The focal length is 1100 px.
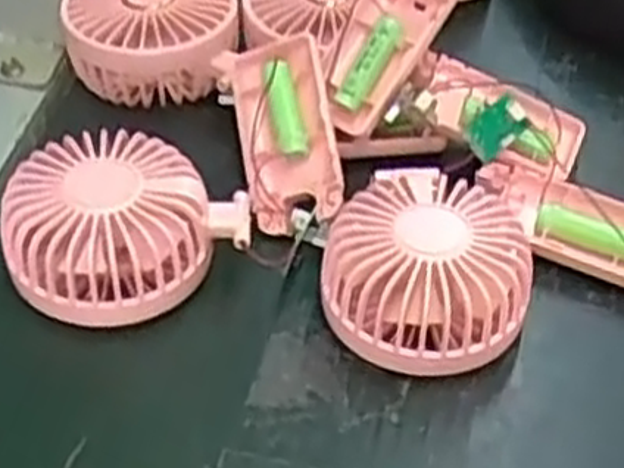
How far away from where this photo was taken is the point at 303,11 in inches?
22.40

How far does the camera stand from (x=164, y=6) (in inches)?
22.43

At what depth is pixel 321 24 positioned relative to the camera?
1.869 feet

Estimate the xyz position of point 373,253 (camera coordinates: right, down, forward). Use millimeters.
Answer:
(25, 8, 446)

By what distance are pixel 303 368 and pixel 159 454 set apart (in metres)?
0.070

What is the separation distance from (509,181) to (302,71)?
11.2cm

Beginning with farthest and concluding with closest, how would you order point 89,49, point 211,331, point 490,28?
point 490,28 > point 89,49 > point 211,331

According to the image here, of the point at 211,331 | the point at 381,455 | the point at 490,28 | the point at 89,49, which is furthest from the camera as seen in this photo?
the point at 490,28

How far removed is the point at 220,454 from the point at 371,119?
18.4cm

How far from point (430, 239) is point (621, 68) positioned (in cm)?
21.9

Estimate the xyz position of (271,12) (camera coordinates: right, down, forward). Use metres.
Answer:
(-0.020, -0.113, 0.569)

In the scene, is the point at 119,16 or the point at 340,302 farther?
the point at 119,16

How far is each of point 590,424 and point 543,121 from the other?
0.563 ft

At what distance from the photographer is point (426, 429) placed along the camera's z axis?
43.6cm

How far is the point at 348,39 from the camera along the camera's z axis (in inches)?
21.59

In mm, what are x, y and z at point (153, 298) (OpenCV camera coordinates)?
(-66, 27, 466)

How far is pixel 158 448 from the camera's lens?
1.407 feet

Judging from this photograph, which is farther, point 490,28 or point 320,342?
point 490,28

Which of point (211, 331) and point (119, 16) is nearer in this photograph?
point (211, 331)

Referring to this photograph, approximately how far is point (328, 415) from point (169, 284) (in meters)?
0.089

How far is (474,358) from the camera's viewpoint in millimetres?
444

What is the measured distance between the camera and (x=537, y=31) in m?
0.627

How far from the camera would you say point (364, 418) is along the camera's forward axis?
0.438m
